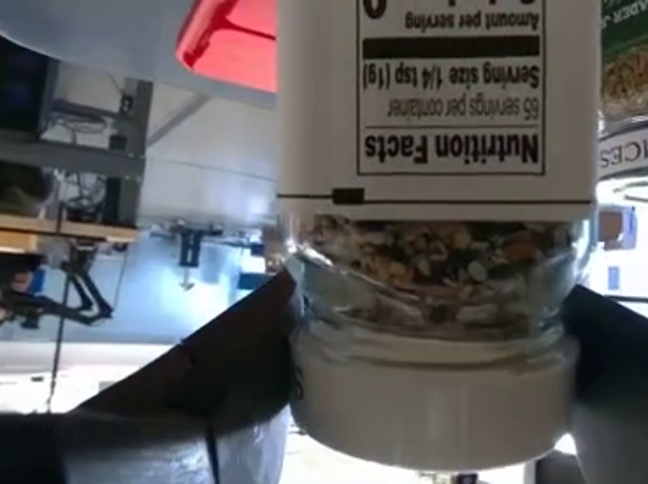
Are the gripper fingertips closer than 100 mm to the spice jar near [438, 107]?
yep
